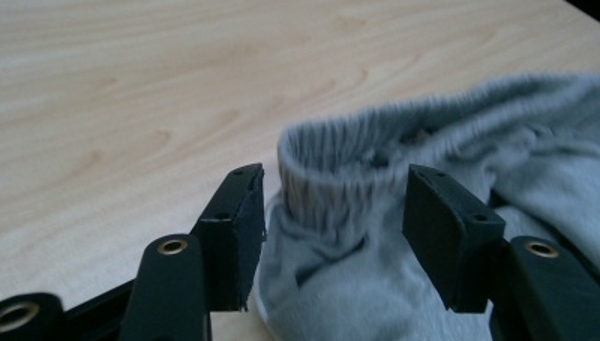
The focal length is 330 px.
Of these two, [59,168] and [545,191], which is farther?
[545,191]

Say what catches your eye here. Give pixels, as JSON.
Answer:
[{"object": "ribbed band", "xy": [338, 172]}]

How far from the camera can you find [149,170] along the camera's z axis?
198 millimetres

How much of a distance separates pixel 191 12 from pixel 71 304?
24.6cm

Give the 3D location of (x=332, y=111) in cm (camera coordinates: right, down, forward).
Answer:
(2.4, -4.4, 24.7)

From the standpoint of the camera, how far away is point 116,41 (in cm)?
25.6

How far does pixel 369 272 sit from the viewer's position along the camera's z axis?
17.9 centimetres

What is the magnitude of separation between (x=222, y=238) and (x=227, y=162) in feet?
0.459

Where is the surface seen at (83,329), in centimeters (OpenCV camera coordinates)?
(-4.1, 3.0, 6.1)

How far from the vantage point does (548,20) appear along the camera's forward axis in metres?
0.380

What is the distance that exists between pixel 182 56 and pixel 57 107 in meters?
0.093

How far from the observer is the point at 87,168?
0.193m

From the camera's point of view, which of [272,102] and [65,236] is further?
[272,102]

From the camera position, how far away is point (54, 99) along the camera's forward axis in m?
0.217

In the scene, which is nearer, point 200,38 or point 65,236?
point 65,236

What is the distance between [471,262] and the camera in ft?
0.233

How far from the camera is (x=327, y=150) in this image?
0.213 meters

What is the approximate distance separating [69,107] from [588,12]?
0.580 meters
